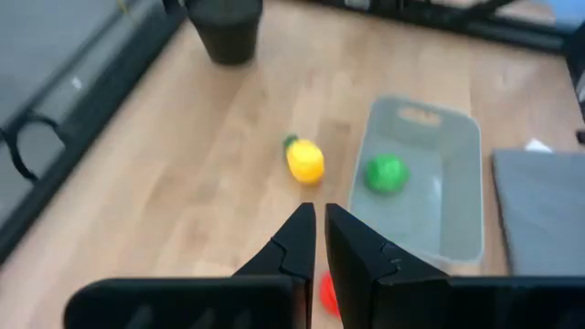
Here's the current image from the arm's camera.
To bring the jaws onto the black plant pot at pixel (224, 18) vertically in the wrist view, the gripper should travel 111 millimeters up.
